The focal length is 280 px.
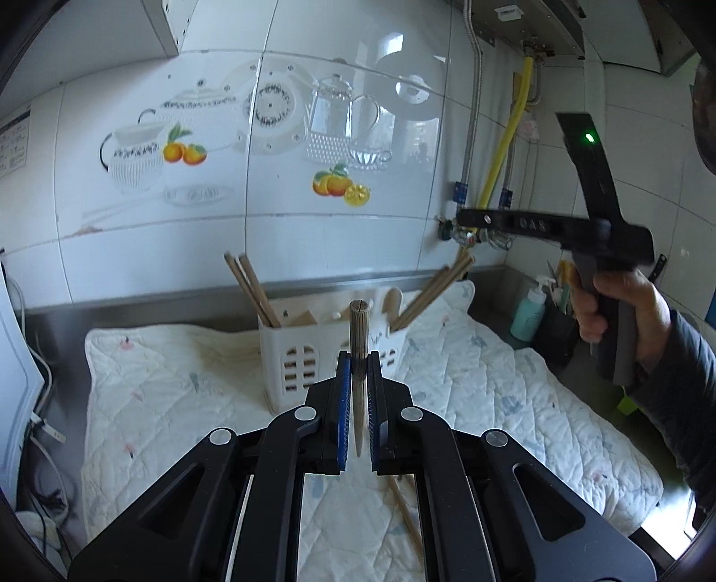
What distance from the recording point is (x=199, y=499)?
0.040 meters

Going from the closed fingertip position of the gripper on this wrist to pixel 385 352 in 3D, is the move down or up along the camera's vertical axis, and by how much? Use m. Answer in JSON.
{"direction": "down", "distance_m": 0.048}

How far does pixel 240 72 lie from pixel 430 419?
0.428 m

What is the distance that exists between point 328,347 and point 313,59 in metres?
0.404

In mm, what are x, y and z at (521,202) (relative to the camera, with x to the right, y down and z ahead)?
(435, -238, 633)

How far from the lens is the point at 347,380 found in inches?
3.95

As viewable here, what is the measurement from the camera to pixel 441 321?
0.593 meters

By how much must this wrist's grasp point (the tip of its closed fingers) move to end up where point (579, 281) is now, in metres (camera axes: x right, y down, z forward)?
(0.174, -0.041, 0.039)

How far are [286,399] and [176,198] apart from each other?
1.011ft

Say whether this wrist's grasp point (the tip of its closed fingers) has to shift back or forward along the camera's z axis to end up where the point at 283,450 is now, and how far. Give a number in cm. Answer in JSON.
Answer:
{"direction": "back", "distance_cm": 7.1}

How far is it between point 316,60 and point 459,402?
22.14 inches

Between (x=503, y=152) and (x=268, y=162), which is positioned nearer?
(x=268, y=162)

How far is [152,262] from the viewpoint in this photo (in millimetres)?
321

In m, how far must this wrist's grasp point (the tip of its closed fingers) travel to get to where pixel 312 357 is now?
0.183

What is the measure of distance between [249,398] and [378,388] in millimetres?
316

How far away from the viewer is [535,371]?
442mm

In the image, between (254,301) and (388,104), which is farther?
(388,104)

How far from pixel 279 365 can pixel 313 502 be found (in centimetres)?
15.8

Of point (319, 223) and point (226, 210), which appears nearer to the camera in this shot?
point (226, 210)

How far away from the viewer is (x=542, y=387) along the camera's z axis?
40.7cm

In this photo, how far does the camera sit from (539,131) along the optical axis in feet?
1.713

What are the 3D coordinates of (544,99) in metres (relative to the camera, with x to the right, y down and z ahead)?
(0.483, -0.501, 0.472)

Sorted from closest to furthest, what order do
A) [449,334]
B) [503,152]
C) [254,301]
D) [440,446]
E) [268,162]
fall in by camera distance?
[440,446], [254,301], [268,162], [503,152], [449,334]

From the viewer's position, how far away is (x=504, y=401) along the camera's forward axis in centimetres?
38.0

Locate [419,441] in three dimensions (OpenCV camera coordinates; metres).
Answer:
(0.016, 0.042, 0.067)

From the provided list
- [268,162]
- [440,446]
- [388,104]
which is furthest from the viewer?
[388,104]

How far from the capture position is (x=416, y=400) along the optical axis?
38.2 cm
